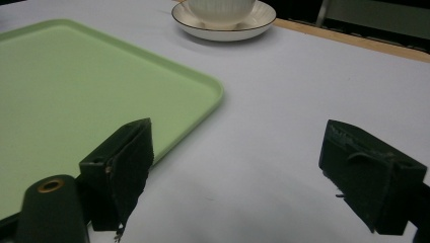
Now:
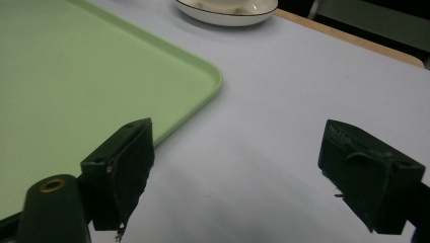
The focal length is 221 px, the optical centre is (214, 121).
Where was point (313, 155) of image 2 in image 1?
[314, 156]
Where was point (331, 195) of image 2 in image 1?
[332, 196]
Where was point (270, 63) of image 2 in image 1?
[271, 71]
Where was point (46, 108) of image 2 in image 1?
[67, 128]
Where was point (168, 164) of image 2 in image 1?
[175, 171]
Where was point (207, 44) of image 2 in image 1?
[210, 59]
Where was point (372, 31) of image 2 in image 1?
[385, 30]
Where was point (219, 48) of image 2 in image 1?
[222, 61]
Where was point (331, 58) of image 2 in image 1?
[332, 61]
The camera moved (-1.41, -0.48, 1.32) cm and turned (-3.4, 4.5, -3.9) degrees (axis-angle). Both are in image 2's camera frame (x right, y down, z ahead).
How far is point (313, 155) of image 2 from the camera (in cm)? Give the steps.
Match in image 1: (314, 156)
Lens distortion: small
Corrected for the turn = (314, 156) rotated by (3.4, -4.5, 3.9) degrees = (291, 148)
Disparity in x = 291 - 313 = -22 px
Pixels from centre = 291 - 214 = 77 px
Depth = (focal length * move right - pixels from centre * move ahead) / disparity = (221 * (-1.41) - 77 * 1.32) / (-22) = (-311.61 - 101.64) / (-22) = -413.25 / (-22) = 18.8 cm
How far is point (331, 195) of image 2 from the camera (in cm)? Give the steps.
Match in image 1: (332, 196)
Lens distortion: small
Corrected for the turn = (332, 196) rotated by (3.4, -4.5, 3.9) degrees = (304, 186)
Disparity in x = 304 - 331 = -27 px
Pixels from centre = 304 - 214 = 90 px
Depth = (focal length * move right - pixels from centre * move ahead) / disparity = (221 * (-1.41) - 90 * 1.32) / (-27) = (-311.61 - 118.8) / (-27) = -430.41 / (-27) = 15.9 cm
